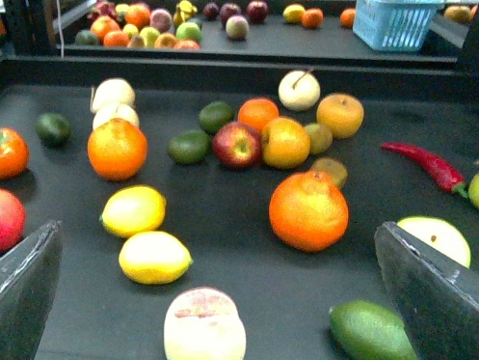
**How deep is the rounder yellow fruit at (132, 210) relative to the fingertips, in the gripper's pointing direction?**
Around 327 millimeters forward.

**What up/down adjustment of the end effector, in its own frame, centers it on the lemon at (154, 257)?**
The up/down offset of the lemon at (154, 257) from the tool axis, in gripper coordinates, is 263 millimeters down.

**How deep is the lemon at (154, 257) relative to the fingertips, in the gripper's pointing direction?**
Around 248 millimeters forward.

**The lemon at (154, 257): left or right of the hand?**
Confirmed: left.

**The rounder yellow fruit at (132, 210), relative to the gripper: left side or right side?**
The rounder yellow fruit at (132, 210)? left.

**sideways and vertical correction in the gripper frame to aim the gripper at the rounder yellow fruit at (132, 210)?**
Move the gripper 80 millimeters left and 258 millimeters down.

